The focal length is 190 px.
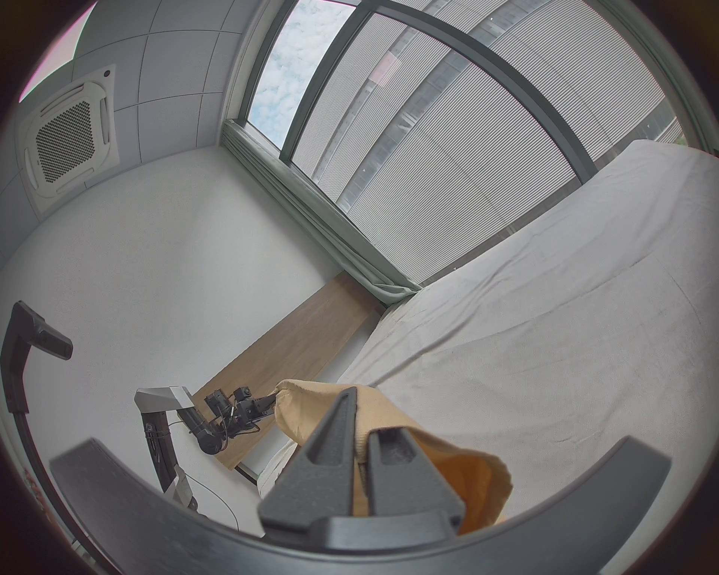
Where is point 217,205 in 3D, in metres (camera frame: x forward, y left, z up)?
(1.271, 1.132, 0.656)

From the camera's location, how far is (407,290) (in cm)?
135.0

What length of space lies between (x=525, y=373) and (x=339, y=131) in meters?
1.608

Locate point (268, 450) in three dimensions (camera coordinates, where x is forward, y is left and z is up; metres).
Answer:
(0.760, 0.464, -0.834)

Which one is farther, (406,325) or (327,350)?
(327,350)

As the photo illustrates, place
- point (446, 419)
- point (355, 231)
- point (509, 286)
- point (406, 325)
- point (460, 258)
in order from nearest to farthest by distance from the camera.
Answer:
point (446, 419) → point (509, 286) → point (406, 325) → point (460, 258) → point (355, 231)

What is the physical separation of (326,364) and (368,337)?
388 mm

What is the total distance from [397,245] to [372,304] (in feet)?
1.638

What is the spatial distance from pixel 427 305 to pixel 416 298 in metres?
0.215

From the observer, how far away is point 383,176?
3.797 feet

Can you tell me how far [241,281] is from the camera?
45.33 inches

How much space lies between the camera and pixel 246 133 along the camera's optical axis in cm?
137.1

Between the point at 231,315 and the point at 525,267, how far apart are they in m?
1.449

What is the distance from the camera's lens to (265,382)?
0.916 m

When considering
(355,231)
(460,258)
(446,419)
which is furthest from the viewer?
(355,231)

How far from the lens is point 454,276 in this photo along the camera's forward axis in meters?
1.042

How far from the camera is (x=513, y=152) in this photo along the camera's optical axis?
0.701m

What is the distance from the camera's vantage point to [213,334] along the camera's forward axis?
3.065 ft

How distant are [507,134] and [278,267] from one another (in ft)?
5.294

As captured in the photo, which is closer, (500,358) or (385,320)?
(500,358)

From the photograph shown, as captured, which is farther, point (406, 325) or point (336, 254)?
point (336, 254)

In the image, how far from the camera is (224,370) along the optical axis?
850mm

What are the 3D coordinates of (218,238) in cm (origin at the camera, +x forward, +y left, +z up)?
(118.0, 100.6, 35.2)
